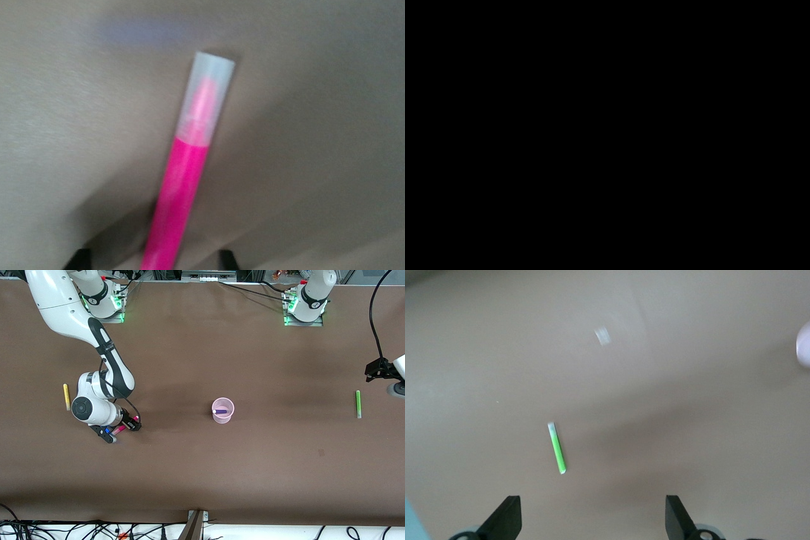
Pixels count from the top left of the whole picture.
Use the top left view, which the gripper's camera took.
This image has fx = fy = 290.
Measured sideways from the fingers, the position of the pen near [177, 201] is 0.01m to the right.
